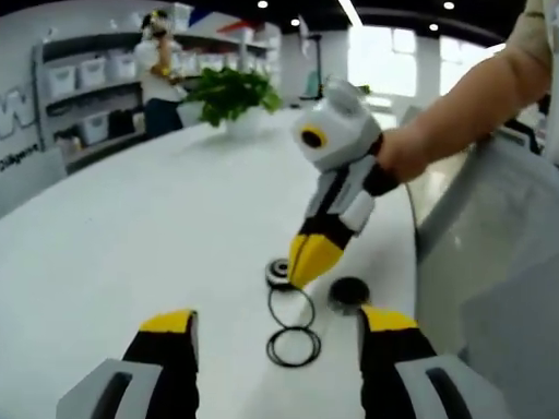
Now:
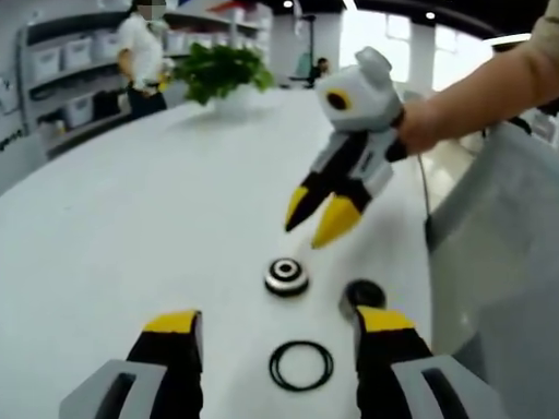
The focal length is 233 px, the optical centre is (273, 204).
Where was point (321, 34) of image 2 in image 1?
[328, 52]
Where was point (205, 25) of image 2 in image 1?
[216, 46]
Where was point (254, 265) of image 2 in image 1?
[256, 267]
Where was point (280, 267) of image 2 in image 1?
[278, 266]
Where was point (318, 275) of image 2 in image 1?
hidden
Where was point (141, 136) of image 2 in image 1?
[157, 156]
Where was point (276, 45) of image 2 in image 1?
[286, 64]
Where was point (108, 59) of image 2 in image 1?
[123, 79]
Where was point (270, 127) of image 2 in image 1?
[278, 147]
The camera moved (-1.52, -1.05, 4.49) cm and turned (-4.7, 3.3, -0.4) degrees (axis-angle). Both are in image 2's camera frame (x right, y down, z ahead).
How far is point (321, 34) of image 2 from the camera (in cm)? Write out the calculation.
Same point in image 1: (328, 52)
Lens distortion: too large to triangulate
Depth by eye ≈ 399.1 cm
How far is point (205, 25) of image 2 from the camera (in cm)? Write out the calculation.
Same point in image 1: (216, 46)
Lens distortion: too large to triangulate
Depth by eye ≈ 243.8 cm
